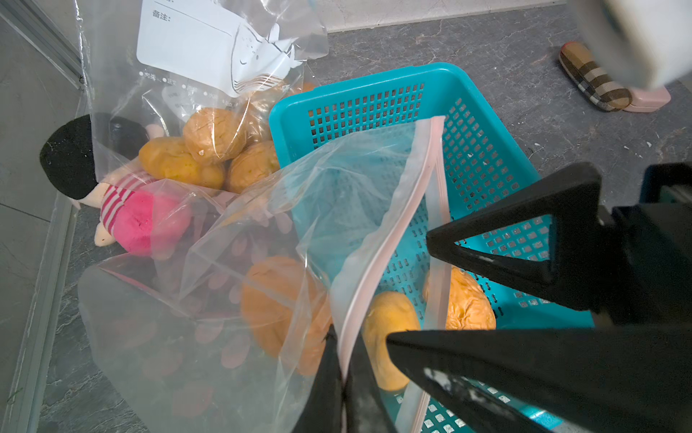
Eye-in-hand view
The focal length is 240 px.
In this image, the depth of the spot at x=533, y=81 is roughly 18.7 inches.
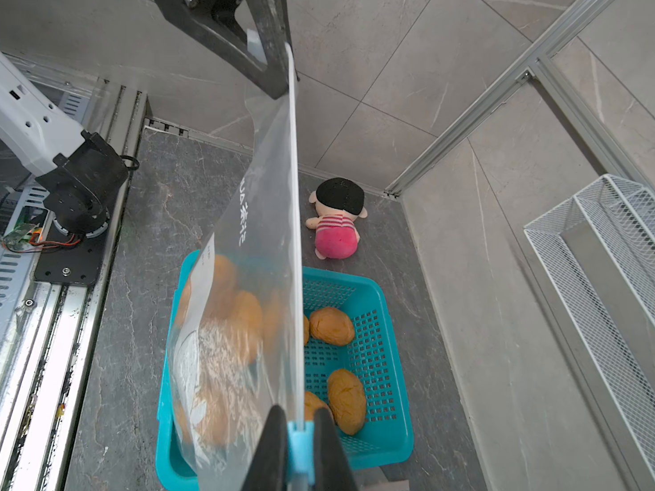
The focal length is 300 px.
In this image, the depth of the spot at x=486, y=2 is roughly 23.5 inches.
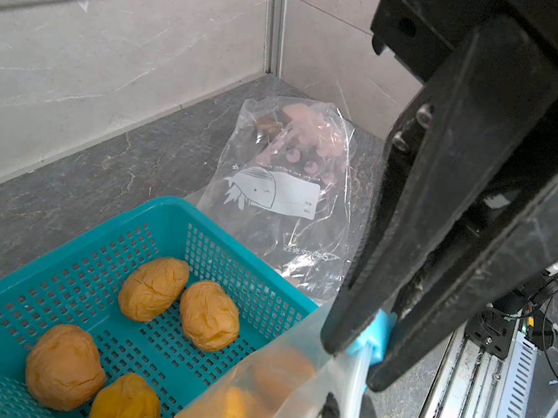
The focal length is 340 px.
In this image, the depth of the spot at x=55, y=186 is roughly 25.4 inches.
